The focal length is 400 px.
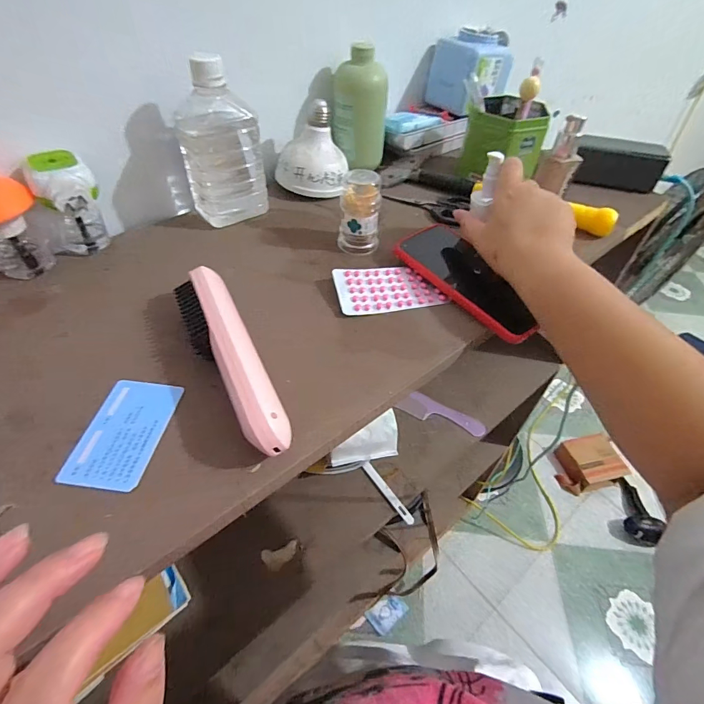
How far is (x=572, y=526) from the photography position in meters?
1.385

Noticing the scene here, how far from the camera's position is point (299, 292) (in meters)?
0.392

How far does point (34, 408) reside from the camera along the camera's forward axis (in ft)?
0.970

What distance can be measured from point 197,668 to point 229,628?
0.166 feet

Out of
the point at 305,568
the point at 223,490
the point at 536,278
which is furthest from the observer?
the point at 305,568

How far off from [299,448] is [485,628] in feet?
4.163

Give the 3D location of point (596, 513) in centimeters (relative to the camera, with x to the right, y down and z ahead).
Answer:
(85.9, 56.7, 139.3)

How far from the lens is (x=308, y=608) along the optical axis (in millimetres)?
707

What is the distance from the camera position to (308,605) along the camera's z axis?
0.706 metres

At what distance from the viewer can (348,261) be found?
0.430 meters

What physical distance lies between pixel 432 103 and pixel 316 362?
536 millimetres

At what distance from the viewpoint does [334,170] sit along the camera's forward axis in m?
0.506

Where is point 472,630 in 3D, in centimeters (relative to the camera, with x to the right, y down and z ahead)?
(36.4, 83.7, 119.3)

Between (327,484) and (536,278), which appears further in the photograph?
(327,484)

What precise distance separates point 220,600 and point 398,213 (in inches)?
21.77

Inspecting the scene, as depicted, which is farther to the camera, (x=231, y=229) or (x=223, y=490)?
(x=231, y=229)

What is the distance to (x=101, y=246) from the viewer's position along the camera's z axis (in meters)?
0.439

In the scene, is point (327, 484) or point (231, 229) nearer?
point (231, 229)

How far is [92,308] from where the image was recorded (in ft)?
1.198

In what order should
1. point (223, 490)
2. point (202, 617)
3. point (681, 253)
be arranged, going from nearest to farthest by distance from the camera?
point (223, 490), point (202, 617), point (681, 253)

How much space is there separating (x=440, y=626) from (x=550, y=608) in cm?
36.1

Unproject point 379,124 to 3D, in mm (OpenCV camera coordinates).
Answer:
(37, -313, 544)

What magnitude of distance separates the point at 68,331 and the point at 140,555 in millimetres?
213
